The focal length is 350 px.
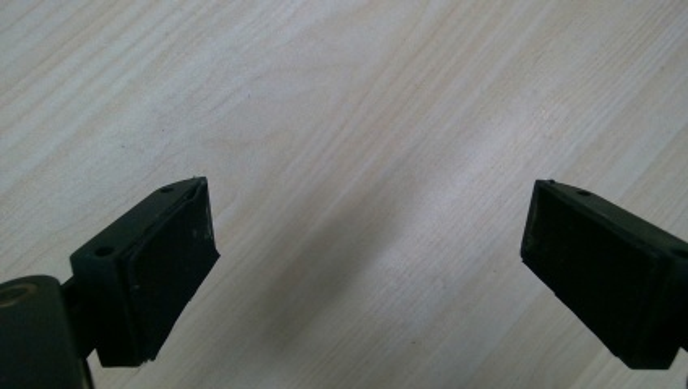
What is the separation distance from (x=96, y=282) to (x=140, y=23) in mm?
119

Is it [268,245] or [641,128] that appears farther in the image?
[641,128]

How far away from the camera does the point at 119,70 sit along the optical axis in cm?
13.6

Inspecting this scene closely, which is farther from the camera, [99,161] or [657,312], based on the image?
[99,161]

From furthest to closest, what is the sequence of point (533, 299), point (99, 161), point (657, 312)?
point (533, 299) > point (99, 161) > point (657, 312)

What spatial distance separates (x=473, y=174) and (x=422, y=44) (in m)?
0.060

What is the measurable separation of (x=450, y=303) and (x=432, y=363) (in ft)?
0.087

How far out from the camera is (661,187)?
165mm

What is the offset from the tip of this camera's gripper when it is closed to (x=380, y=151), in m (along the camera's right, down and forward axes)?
(0.005, -0.020, 0.037)

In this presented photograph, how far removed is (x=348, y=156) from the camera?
0.147m

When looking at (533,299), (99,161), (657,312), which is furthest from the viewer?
(533,299)

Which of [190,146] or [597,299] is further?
[190,146]

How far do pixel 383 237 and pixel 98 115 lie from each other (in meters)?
0.122

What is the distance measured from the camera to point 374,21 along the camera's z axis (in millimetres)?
149

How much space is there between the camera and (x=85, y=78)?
135 mm

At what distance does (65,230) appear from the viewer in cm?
13.3

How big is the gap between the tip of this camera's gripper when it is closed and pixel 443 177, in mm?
53

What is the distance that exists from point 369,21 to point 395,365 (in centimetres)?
14.6

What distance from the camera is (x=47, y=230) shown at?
13.2 centimetres

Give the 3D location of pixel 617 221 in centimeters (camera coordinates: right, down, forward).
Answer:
(5.7, 0.5, 7.3)

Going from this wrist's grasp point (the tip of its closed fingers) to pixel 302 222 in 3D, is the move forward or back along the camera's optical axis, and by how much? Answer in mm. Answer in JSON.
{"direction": "forward", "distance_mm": 32}

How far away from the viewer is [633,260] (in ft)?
0.218

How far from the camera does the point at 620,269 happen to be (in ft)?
0.228

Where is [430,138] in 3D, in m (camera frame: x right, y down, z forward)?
(0.037, -0.024, 0.151)

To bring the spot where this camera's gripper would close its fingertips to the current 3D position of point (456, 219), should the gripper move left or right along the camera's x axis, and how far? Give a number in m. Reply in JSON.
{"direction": "right", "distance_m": 0.039}

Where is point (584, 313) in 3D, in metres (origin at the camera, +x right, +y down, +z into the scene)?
(0.055, 0.027, 0.080)

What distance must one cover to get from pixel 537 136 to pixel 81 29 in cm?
19.3
